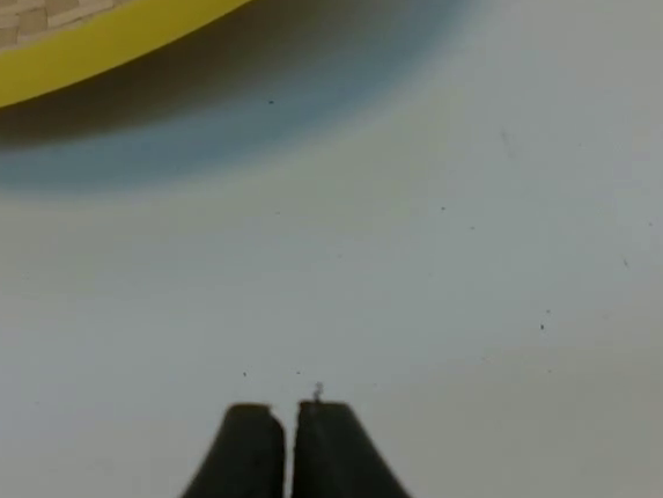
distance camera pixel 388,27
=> 42.3 centimeters.
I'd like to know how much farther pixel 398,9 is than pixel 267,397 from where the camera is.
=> 13.8 centimeters.
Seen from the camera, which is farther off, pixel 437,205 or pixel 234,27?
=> Pixel 234,27.
